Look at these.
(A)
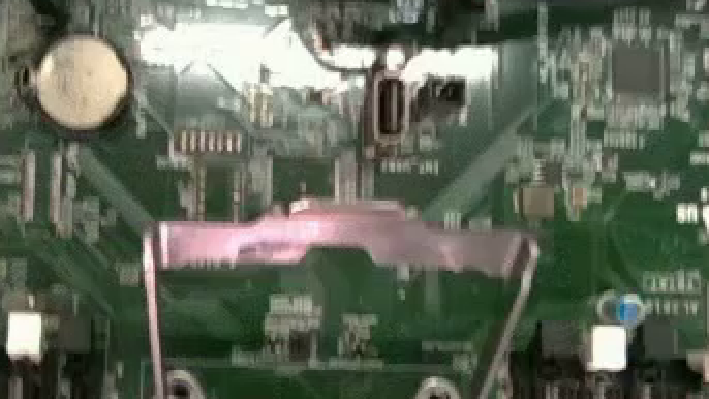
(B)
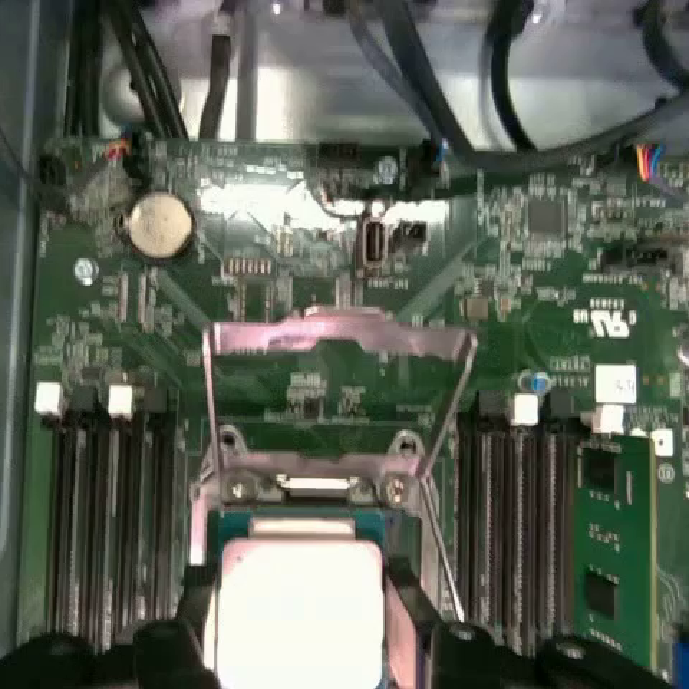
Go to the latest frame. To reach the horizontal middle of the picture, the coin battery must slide right.
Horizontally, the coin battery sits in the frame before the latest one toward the left.
